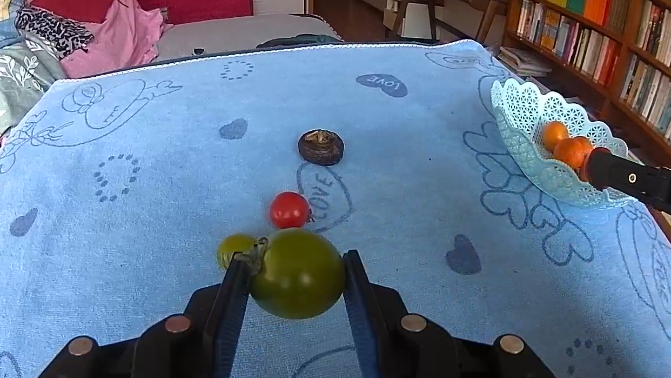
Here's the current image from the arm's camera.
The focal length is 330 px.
If the blue cloth near column 99, row 217 were dragged vertically to the bottom of the photo, would the bottom-right quarter contain it? no
To get the blue cloth near column 99, row 217 out of the picture by the shortest sideways route, do I slide it left or right? left
